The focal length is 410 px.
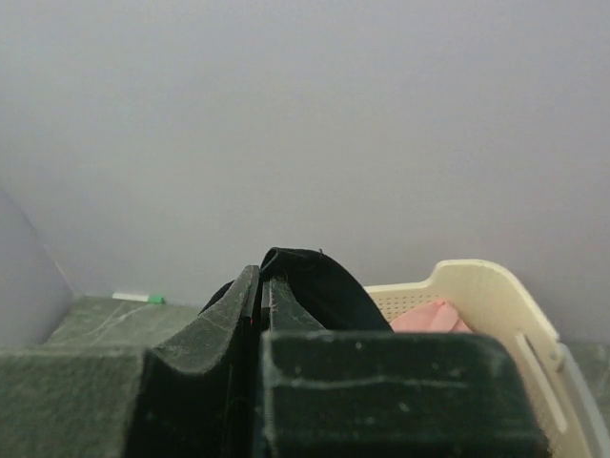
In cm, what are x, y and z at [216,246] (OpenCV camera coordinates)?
(-14.9, 3.0, 68.7)

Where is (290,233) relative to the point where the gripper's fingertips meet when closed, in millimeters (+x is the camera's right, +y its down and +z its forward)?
(-9, -11, 483)

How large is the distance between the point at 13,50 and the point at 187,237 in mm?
359

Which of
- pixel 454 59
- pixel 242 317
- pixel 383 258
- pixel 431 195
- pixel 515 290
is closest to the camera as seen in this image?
pixel 242 317

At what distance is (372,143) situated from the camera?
1.669 feet

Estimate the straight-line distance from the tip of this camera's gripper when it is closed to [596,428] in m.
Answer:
0.36

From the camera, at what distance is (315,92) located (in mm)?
484

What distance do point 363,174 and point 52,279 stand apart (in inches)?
27.03

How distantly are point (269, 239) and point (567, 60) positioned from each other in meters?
0.43

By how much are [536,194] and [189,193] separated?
0.47 metres

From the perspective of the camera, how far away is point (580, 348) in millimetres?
622

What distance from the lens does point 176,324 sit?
2.504 feet

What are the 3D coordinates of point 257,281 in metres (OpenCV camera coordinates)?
(-0.015, 0.016, 0.130)

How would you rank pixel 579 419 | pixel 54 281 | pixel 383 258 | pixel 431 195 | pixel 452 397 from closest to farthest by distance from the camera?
pixel 452 397 < pixel 579 419 < pixel 431 195 < pixel 383 258 < pixel 54 281

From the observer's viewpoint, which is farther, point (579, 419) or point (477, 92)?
point (477, 92)

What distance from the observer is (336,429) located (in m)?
0.03

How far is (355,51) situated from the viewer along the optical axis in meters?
0.45

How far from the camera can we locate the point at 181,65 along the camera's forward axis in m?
0.50

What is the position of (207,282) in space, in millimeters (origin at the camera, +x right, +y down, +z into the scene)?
(-180, 99, 751)

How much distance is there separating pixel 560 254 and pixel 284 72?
419 mm

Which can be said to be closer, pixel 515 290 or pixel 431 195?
pixel 515 290

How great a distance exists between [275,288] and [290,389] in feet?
0.29

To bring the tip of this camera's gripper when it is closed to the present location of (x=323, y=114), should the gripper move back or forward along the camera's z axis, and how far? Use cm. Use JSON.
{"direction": "forward", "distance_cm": 34.9}

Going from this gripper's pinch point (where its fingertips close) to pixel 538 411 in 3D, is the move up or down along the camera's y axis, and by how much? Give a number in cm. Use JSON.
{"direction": "down", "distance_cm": 18.0}

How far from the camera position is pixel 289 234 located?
63.1 centimetres

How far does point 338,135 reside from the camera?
512 millimetres

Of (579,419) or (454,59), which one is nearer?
(579,419)
